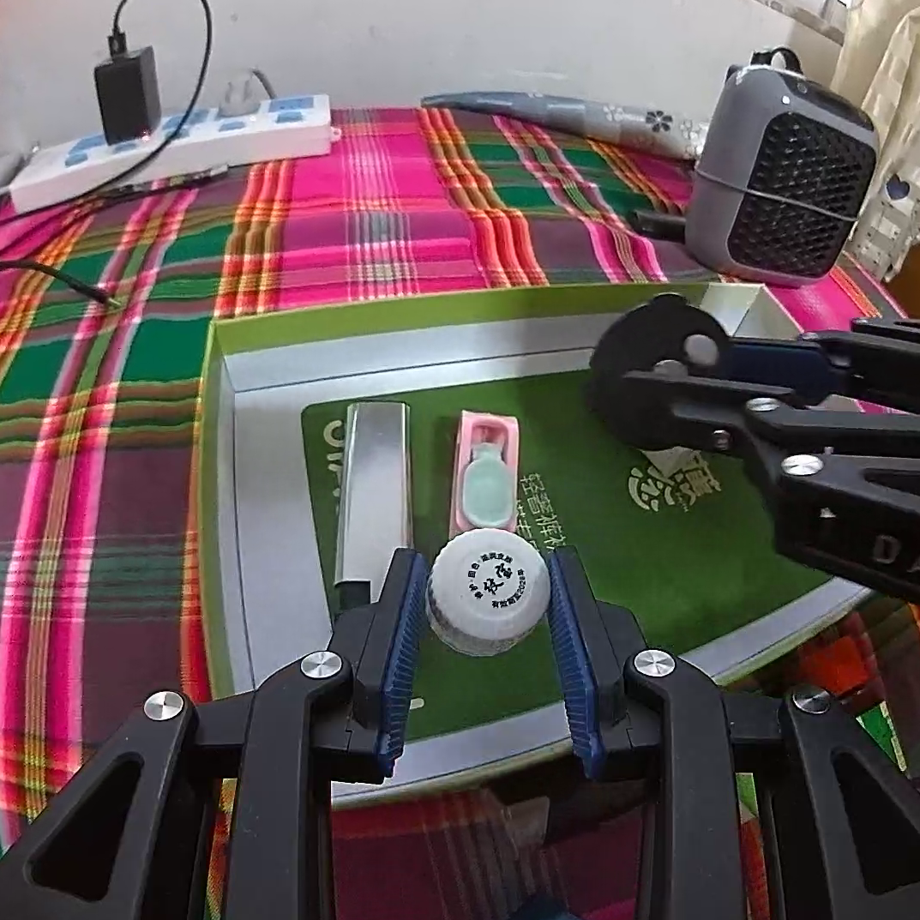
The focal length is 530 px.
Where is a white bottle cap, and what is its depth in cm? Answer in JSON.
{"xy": [487, 604], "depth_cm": 10.8}
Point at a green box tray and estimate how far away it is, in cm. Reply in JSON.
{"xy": [277, 359], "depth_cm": 17.7}
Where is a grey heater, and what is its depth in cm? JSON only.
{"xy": [783, 205], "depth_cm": 23.9}
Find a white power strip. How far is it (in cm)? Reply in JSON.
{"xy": [180, 150], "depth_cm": 27.9}
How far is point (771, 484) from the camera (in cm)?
8.8
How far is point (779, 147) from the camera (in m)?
0.215
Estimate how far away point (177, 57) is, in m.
0.377
